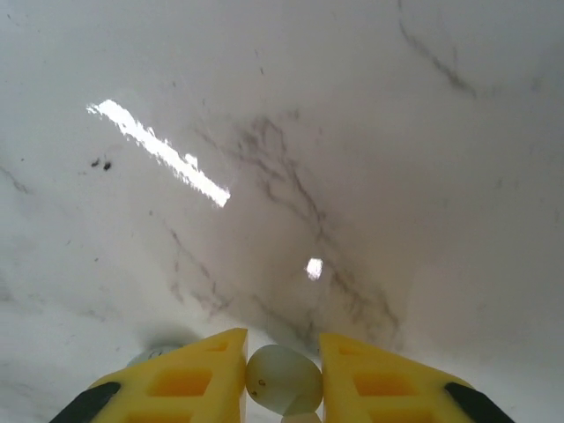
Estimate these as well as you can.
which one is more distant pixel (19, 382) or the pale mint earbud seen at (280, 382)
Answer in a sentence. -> Of the two, pixel (19, 382) and the pale mint earbud seen at (280, 382), the farther is pixel (19, 382).
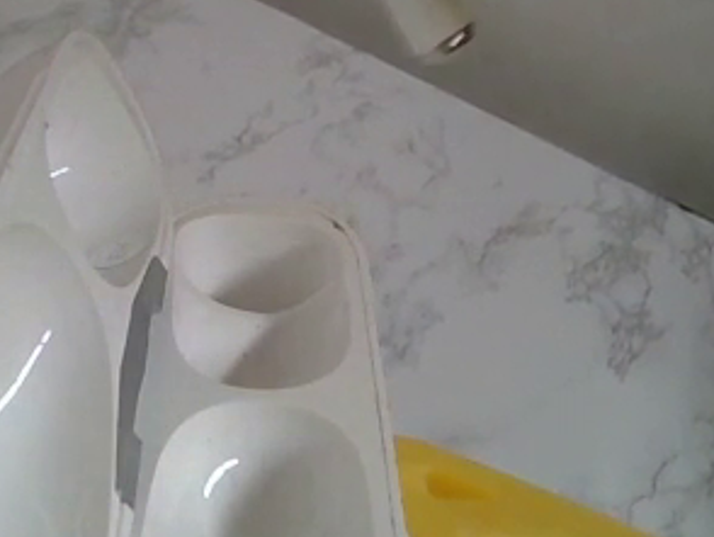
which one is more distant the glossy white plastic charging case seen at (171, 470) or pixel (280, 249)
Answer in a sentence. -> Of the two, the glossy white plastic charging case seen at (171, 470) and pixel (280, 249), the farther is pixel (280, 249).
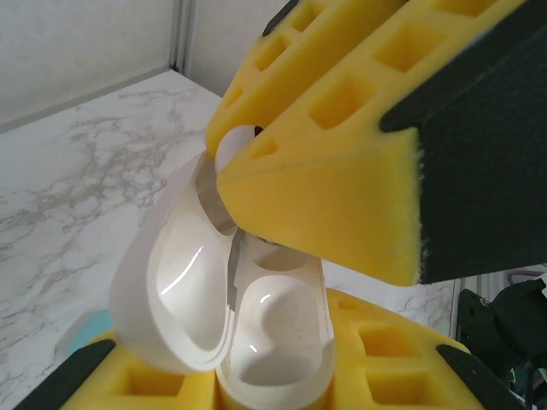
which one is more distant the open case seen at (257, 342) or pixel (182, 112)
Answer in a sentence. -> Of the two, the open case seen at (257, 342) and pixel (182, 112), the farther is pixel (182, 112).
